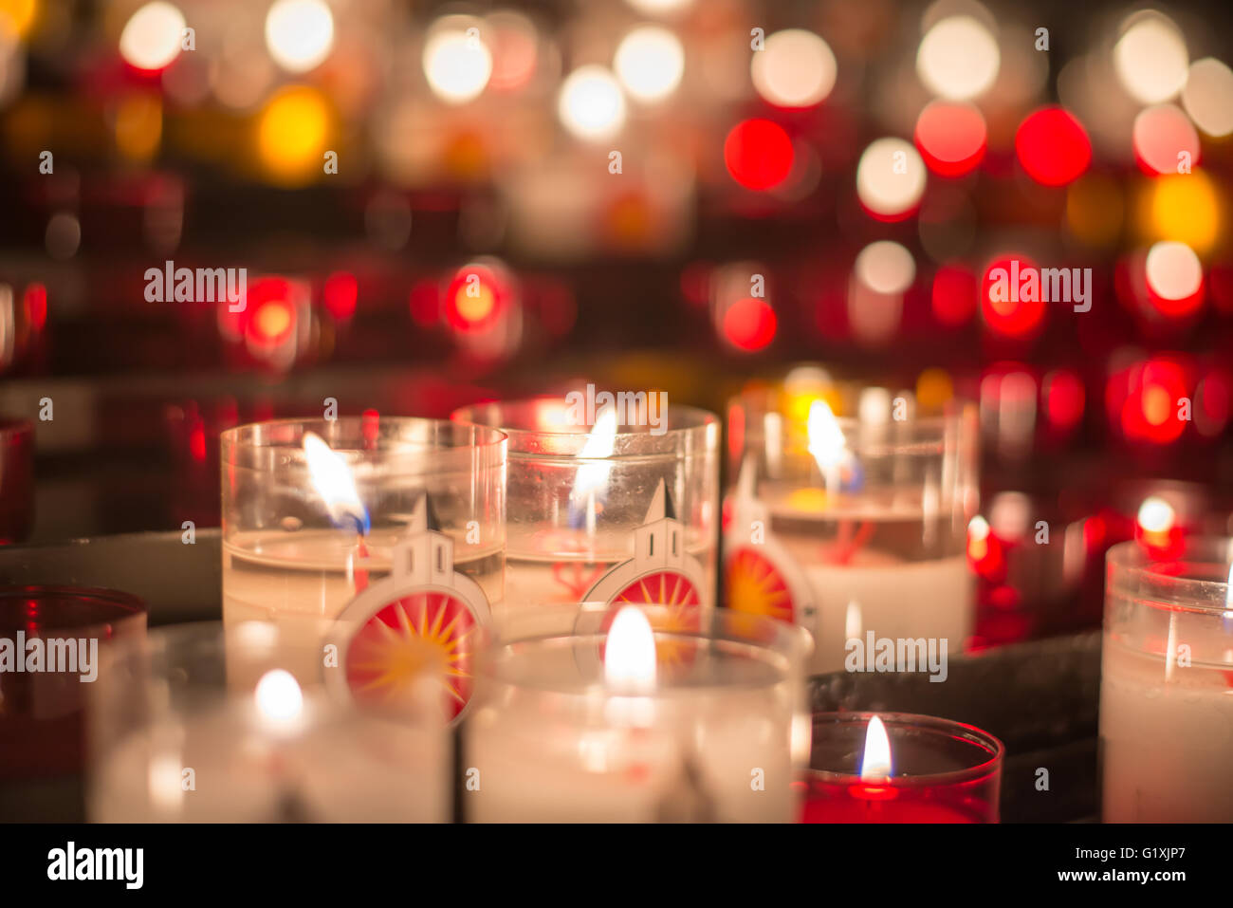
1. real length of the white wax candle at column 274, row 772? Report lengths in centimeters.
Around 5.9 centimeters, longest side.
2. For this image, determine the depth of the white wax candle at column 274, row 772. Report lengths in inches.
Around 12.8 inches.
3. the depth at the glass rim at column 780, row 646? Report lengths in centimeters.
Estimated at 35.6 centimeters.
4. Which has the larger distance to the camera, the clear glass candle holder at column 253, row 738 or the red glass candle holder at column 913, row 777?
The red glass candle holder is the farther one.
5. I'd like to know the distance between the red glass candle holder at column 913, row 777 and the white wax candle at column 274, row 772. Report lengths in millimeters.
It comes to 139 millimeters.
